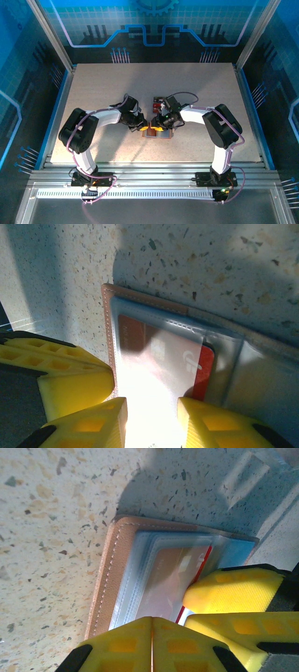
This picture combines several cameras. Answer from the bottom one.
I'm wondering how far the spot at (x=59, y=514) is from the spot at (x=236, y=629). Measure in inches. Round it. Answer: approx 3 in
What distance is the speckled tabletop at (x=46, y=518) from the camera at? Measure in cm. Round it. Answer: Around 6 cm.
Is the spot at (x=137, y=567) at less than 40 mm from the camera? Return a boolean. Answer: false
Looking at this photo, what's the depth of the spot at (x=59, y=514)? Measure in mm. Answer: The spot at (x=59, y=514) sits about 60 mm away.
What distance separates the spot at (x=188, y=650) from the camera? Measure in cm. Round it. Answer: 6 cm or so.
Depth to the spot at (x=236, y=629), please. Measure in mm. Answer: It's roughly 84 mm from the lens.
